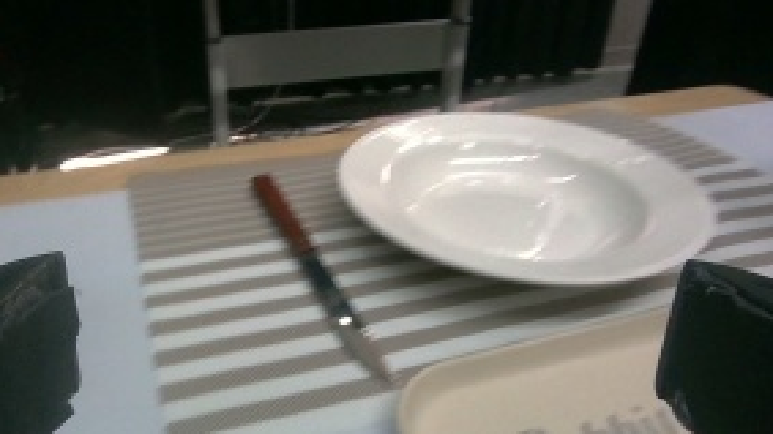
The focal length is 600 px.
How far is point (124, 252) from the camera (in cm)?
35.4
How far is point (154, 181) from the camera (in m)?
0.431
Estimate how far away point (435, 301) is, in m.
0.314
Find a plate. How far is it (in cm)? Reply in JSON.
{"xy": [525, 195], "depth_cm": 39.8}
